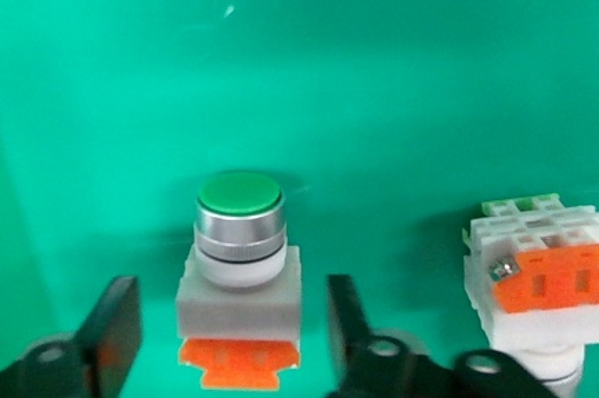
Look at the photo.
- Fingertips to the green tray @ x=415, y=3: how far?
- 110 mm
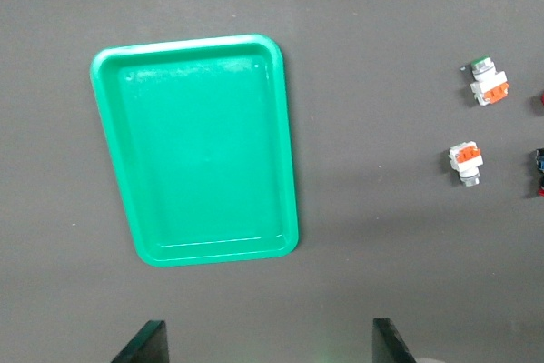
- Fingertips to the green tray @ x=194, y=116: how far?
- 432 mm
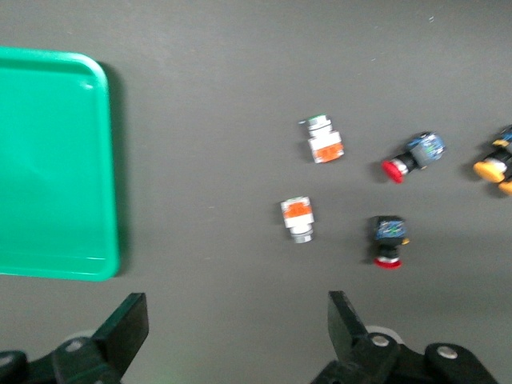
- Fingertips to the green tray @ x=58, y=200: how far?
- 434 mm
